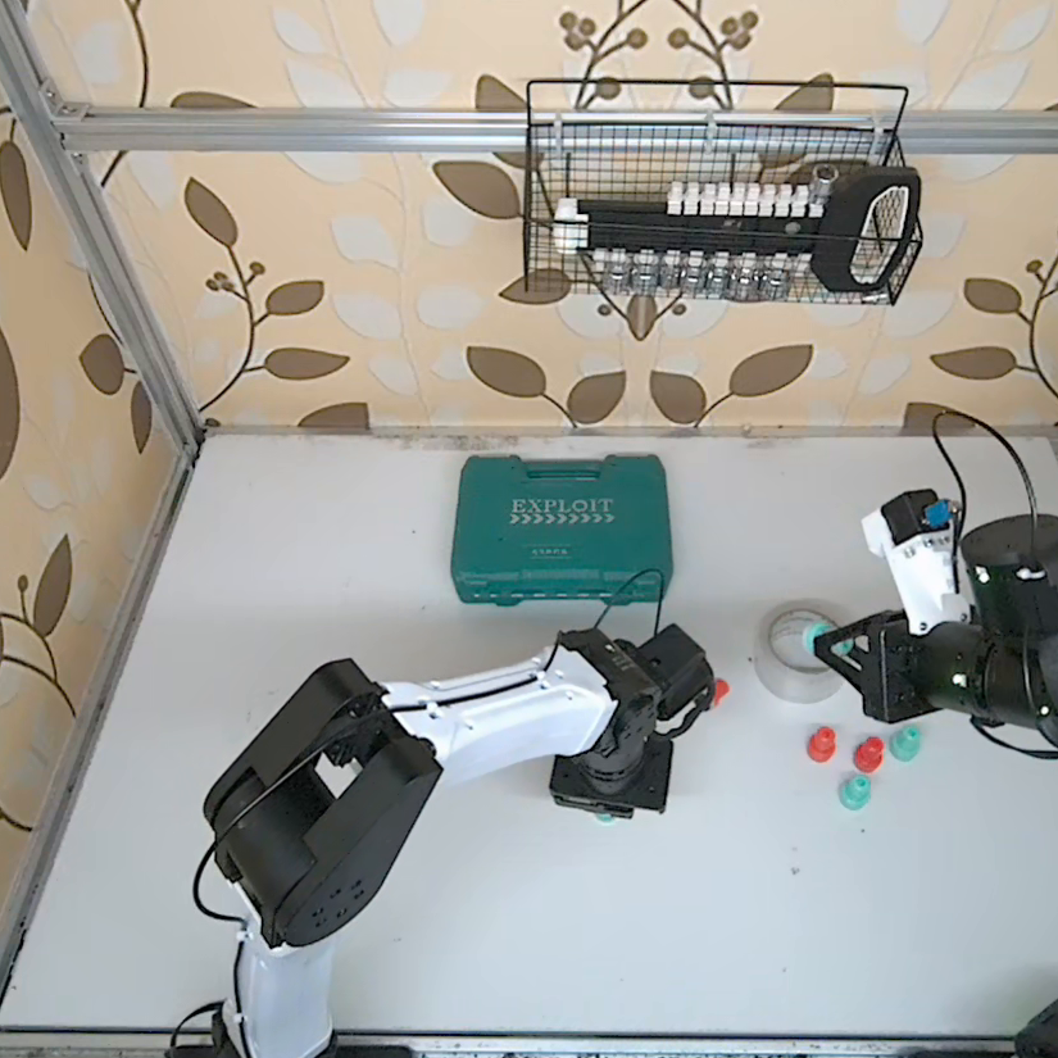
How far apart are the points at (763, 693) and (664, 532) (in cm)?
22.0
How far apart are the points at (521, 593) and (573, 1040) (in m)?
0.436
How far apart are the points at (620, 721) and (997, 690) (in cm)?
24.7
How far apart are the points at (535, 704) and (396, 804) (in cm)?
13.2
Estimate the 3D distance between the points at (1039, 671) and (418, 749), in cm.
33.6
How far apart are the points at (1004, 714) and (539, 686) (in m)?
0.282
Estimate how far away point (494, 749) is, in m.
0.563
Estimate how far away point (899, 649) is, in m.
0.610
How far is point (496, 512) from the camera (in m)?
1.089
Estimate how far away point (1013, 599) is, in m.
0.521
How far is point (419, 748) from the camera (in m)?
0.500
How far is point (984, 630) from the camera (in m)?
0.549
